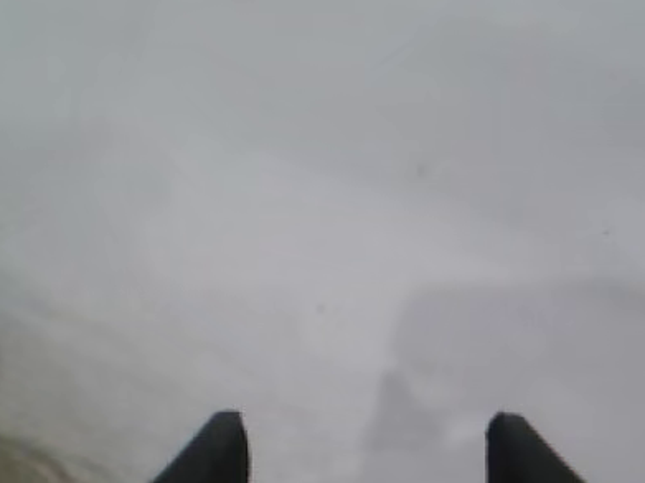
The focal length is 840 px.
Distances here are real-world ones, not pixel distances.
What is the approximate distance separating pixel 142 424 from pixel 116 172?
0.273 ft

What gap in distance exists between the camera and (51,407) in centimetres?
26.8

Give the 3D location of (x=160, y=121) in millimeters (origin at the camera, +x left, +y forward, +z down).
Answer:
(53, 284, -40)

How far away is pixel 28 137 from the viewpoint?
0.30 meters

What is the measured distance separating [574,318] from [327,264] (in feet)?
0.24

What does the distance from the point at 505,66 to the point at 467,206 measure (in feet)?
0.15

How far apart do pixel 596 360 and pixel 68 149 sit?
0.601ft

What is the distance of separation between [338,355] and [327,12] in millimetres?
113

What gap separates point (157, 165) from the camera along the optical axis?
0.919 ft

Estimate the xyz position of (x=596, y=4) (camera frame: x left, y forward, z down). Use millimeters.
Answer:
(-83, 254, -72)

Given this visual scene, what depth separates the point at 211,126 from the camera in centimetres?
27.8

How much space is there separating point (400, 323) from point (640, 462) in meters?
0.07

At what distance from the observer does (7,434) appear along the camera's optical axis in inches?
10.63

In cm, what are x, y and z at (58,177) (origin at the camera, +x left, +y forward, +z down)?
(8.8, 28.9, -2.1)

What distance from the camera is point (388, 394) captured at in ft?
0.79

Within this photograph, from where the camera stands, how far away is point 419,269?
0.810 ft

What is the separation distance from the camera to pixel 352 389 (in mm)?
243

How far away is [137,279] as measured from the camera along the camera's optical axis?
0.27 meters
